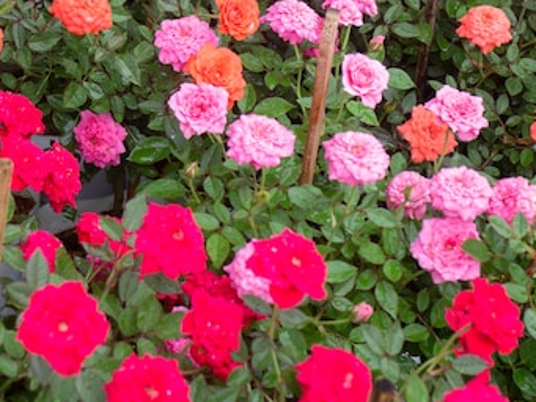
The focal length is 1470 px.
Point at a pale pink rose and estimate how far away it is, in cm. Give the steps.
Location: (445, 248)
Endpoints: (426, 219), (466, 280)
Apparent size = √((466 - 426)² + (280 - 219)²) = 73 px
True size ≈ 5.0 cm
Depth = focal length × true size / apparent size = 1470 × 5.0 / 73 = 100.7 cm
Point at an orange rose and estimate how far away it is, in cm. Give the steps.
Location: (219, 69)
Endpoints: (195, 54), (244, 87)
Apparent size = √((244 - 195)² + (87 - 54)²) = 59 px
True size ≈ 4.4 cm
Depth = focal length × true size / apparent size = 1470 × 4.4 / 59 = 109.6 cm
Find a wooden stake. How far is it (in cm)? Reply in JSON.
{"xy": [434, 0], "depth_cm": 134.0}
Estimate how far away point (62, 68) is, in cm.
122.0
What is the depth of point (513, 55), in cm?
130.1
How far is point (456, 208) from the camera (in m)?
1.012
